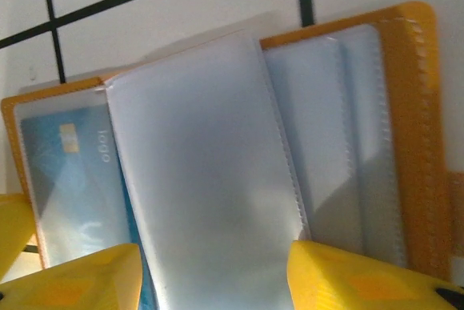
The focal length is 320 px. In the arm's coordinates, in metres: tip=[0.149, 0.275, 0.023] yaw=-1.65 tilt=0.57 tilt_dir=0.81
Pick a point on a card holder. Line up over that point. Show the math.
Card holder: pixel (306, 70)
Where the gripper would land: (224, 251)
Offset right in the picture ≈ 0.024 m
Offset up in the picture ≈ 0.054 m
Picture right, in the arm's axes = (cos(yaw), sin(yaw)) = (cos(-1.65), sin(-1.65)) = (-0.079, -0.997)
Picture up, in the arm's axes = (-sin(yaw), cos(yaw)) = (0.997, -0.079)
Move = offset right × picture right + offset up × picture up = 0.024 × (-0.079, -0.997) + 0.054 × (0.997, -0.079) = (0.052, -0.028) m
Goal = tip + move = (0.149, 0.275) + (0.052, -0.028) = (0.201, 0.247) m
Distance to move = √(0.052² + (-0.028)²) = 0.059 m
Already lined up (within 0.02 m)? 0.059 ≥ 0.02, so no
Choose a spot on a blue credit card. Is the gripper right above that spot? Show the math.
Blue credit card: pixel (82, 204)
Where the gripper would land: (224, 251)
Offset right in the picture ≈ -0.059 m
Offset up in the picture ≈ 0.008 m
Picture right, in the arm's axes = (cos(yaw), sin(yaw)) = (cos(-1.65), sin(-1.65)) = (-0.079, -0.997)
Picture up, in the arm's axes = (-sin(yaw), cos(yaw)) = (0.997, -0.079)
Move = offset right × picture right + offset up × picture up = -0.059 × (-0.079, -0.997) + 0.008 × (0.997, -0.079) = (0.013, 0.058) m
Goal = tip + move = (0.149, 0.275) + (0.013, 0.058) = (0.162, 0.333) m
Distance to move = √(0.013² + 0.058²) = 0.059 m
Lined up (within 0.02 m)? 0.059 ≥ 0.02, so no
